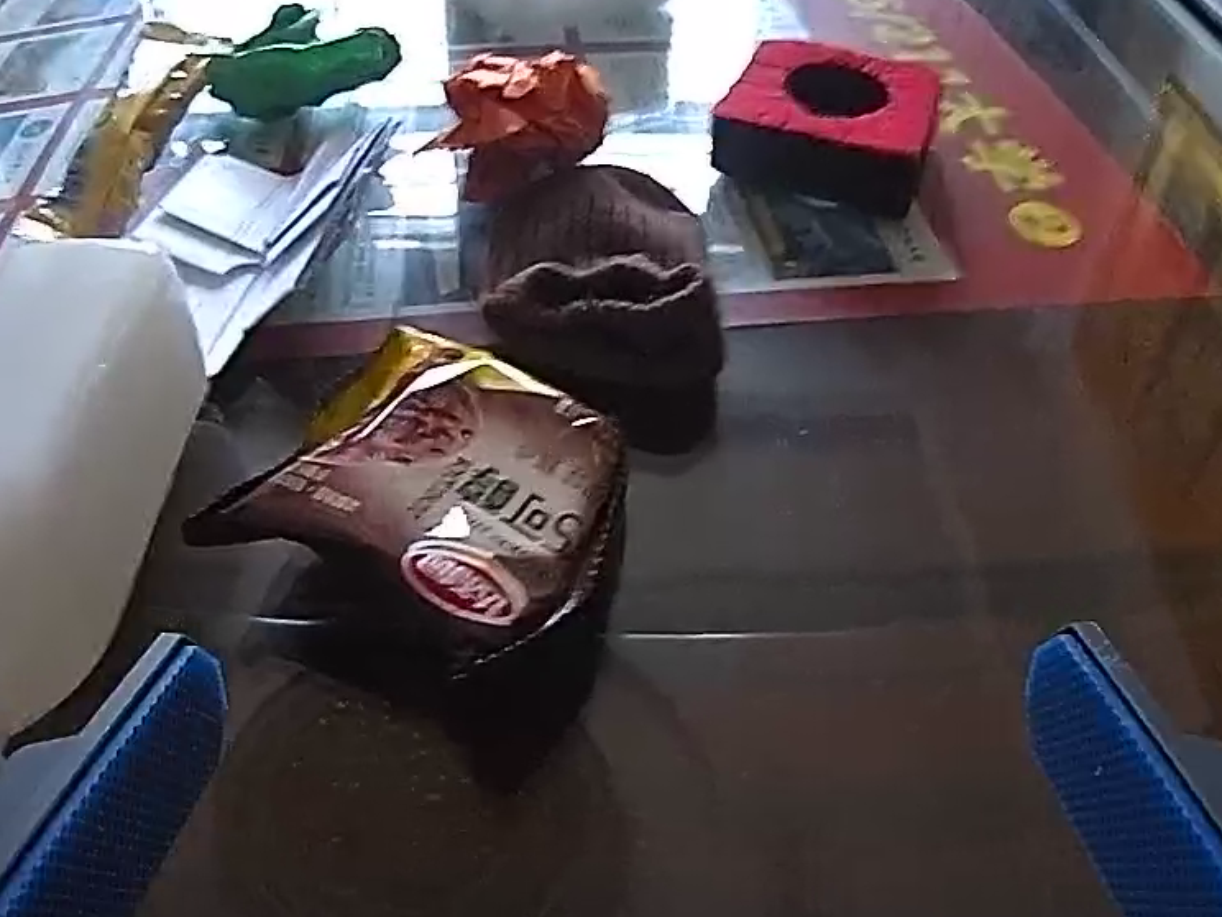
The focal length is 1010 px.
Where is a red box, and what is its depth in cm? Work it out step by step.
Pixel: (830, 124)
Edges: (724, 97), (930, 146)
Span in pixels = √((930 − 724)² + (146 − 97)²) = 212 px
Actual span ≈ 6.6 cm
Depth = focal length × actual span ÷ span in pixels = 1010 × 6.6 ÷ 212 = 31.4 cm
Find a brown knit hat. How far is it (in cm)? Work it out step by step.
Pixel: (601, 294)
Edges: (485, 318), (707, 275)
Span in pixels = √((707 − 485)² + (318 − 275)²) = 226 px
Actual span ≈ 5.5 cm
Depth = focal length × actual span ÷ span in pixels = 1010 × 5.5 ÷ 226 = 24.6 cm
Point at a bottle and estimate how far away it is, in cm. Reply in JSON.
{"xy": [17, 487], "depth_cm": 15.7}
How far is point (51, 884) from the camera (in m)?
0.07
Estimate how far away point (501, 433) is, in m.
0.20
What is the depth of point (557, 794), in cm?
17.3
